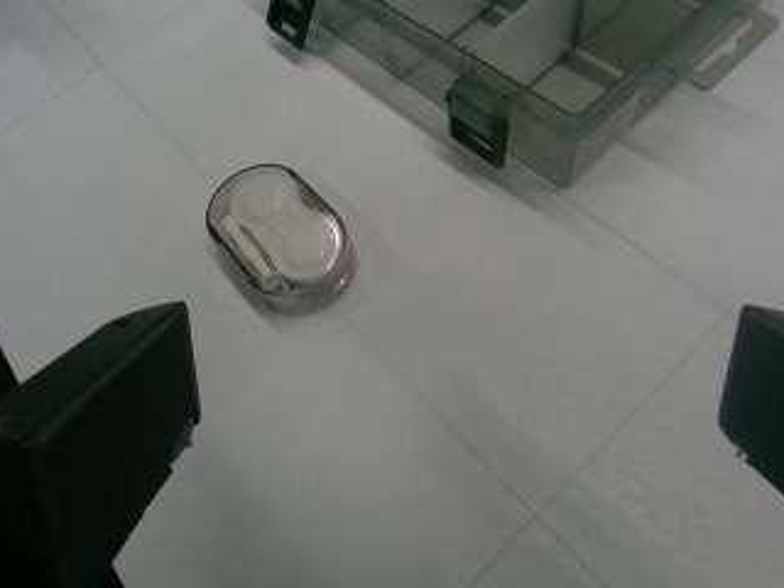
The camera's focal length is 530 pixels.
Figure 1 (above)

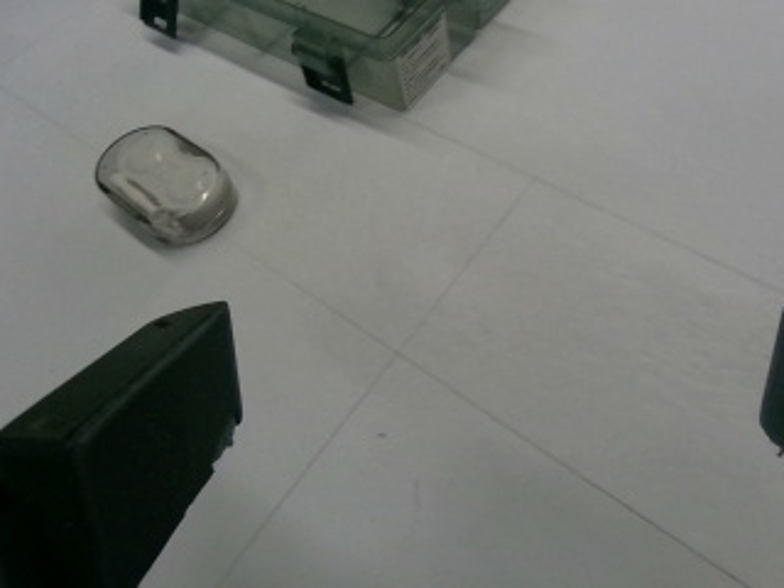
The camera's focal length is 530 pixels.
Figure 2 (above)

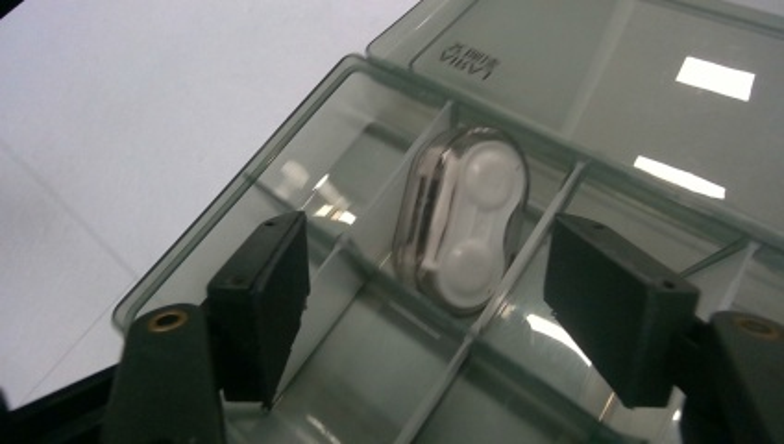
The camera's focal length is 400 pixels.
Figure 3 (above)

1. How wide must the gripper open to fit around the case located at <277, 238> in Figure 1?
4.0 cm.
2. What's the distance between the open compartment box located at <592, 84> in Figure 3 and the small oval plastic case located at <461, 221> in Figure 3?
10.4 cm.
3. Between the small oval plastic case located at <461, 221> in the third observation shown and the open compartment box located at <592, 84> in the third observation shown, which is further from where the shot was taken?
The open compartment box.
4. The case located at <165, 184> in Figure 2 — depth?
22.2 cm.
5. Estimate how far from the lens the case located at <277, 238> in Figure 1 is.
19.4 cm.
